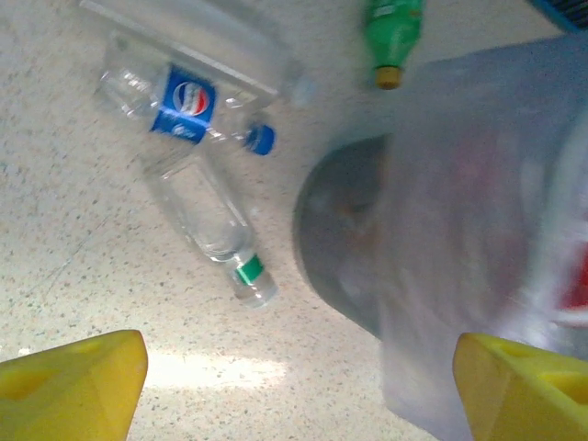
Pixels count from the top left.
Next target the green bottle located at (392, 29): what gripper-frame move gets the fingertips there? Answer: Right by 99 mm; up by 82 mm; forward by 369 mm
